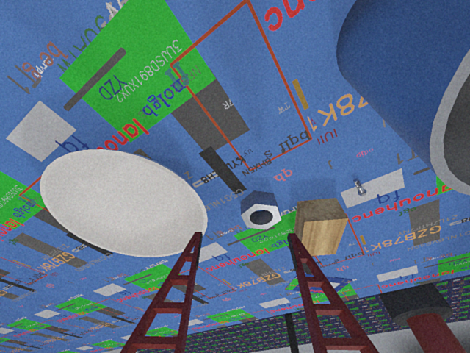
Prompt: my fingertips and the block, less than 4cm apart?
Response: no

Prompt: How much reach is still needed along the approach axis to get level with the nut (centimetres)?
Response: around 4.0cm

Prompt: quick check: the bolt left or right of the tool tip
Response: right

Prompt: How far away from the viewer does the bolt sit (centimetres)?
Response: around 16.9cm

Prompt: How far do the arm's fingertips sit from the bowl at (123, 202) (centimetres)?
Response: around 11.9cm

